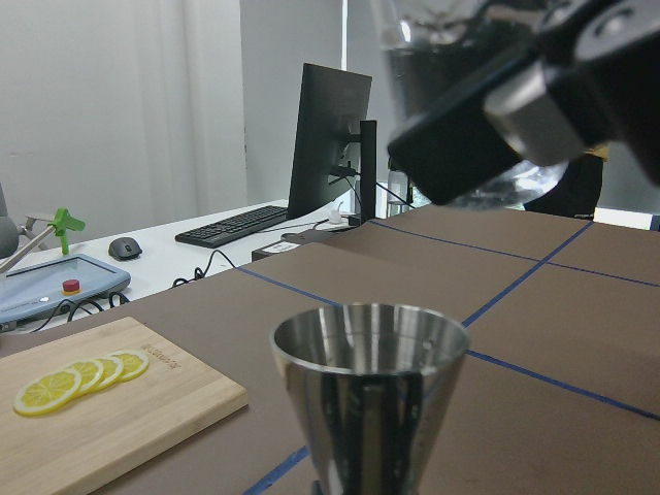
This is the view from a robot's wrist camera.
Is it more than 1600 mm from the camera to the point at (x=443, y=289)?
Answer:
no
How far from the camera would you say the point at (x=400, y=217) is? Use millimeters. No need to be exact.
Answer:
1220 mm
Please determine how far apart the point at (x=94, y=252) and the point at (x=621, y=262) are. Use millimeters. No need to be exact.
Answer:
1203 mm
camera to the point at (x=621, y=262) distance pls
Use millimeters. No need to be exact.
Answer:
897 mm
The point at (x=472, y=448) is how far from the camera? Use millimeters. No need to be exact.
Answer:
419 mm
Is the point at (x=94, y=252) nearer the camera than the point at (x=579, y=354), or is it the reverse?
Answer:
the point at (x=579, y=354)
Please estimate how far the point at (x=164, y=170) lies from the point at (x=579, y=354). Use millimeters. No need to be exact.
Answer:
2632 mm
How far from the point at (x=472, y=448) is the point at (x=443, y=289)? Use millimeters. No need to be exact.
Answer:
364 mm
